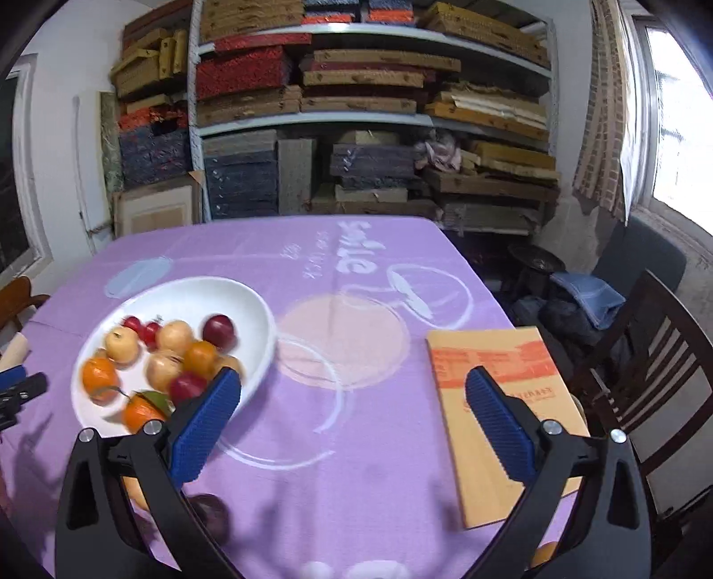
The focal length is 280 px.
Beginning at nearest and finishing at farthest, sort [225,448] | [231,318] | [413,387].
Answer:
[225,448], [413,387], [231,318]

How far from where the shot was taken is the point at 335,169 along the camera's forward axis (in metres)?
1.20

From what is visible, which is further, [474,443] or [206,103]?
[206,103]

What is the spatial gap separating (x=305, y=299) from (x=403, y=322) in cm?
13.4

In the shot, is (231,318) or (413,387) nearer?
(413,387)

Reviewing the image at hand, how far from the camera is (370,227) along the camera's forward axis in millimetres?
594

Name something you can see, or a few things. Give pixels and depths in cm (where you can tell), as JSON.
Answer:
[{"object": "plate", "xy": [263, 321], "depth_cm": 27.7}, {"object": "dark chair", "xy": [660, 379]}, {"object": "orange booklet", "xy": [481, 460], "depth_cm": 17.3}]

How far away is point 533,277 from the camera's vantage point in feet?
3.79

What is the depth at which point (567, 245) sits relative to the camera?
3.831 feet

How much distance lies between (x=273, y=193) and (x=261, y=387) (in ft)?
4.00

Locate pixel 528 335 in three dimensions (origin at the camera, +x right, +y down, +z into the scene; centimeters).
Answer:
(22.0, 5.3, 28.7)

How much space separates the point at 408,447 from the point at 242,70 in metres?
1.36

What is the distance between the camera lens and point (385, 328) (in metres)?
0.32

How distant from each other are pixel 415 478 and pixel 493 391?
13.9 centimetres

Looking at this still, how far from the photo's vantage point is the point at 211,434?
0.08 metres

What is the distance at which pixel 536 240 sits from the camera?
1414 millimetres

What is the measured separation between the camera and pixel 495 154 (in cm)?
106.4

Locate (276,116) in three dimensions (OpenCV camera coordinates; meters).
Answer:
(-0.347, -0.813, 1.037)
